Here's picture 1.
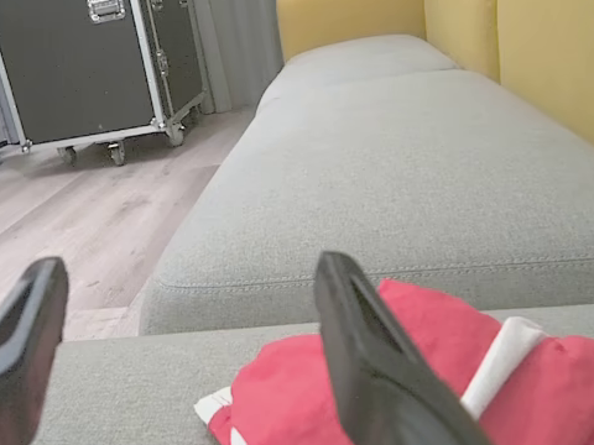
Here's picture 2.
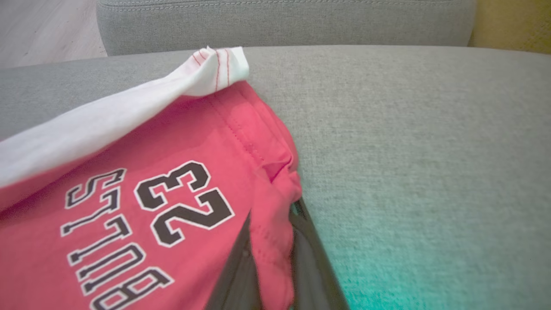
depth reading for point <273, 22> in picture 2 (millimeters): 283
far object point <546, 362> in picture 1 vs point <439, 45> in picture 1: point <439, 45> in picture 1
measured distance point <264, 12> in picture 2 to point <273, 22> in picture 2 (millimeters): 16
